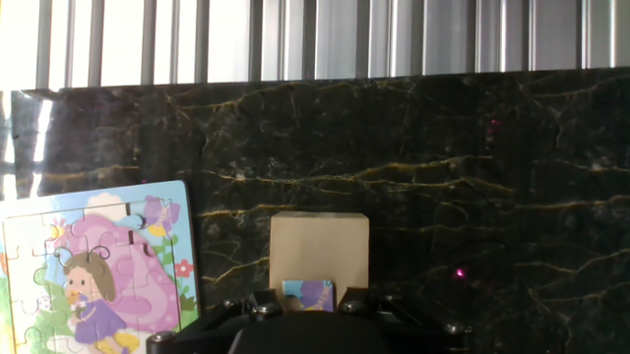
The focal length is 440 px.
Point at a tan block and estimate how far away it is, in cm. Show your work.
Position in the image: (320, 240)
Edges: (269, 256), (367, 258)
Span in the image = √((367 − 269)² + (258 − 256)²) = 98 px
Actual span ≈ 5.7 cm
Distance = focal length × actual span ÷ span in the image = 440 × 5.7 ÷ 98 = 25.6 cm
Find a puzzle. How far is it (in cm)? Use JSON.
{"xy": [99, 284], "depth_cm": 31.8}
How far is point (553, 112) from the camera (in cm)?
31.8
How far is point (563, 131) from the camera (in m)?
0.32
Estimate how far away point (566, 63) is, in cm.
32.0
